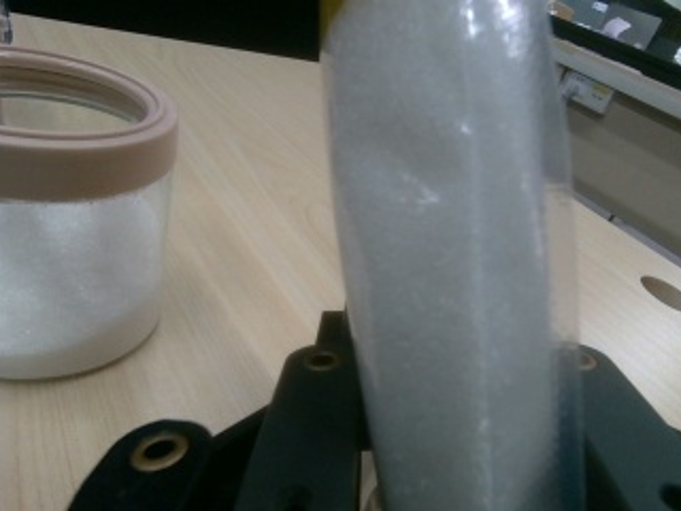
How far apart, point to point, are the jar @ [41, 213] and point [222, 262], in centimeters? 12 centimeters.
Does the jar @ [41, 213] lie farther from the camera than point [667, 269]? No.
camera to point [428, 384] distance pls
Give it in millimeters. 62 millimeters.
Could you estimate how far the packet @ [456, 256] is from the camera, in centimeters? 6 centimeters.
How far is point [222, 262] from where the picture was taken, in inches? 10 inches.
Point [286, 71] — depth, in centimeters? 58 centimeters.
